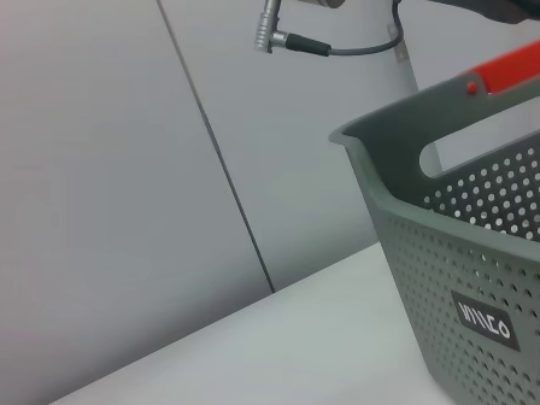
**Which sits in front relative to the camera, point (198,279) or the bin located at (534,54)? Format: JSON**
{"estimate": "bin located at (534,54)"}

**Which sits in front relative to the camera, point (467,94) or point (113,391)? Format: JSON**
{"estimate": "point (467,94)"}

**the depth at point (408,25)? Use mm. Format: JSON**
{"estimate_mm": 834}

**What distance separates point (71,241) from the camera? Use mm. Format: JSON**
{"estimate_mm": 832}

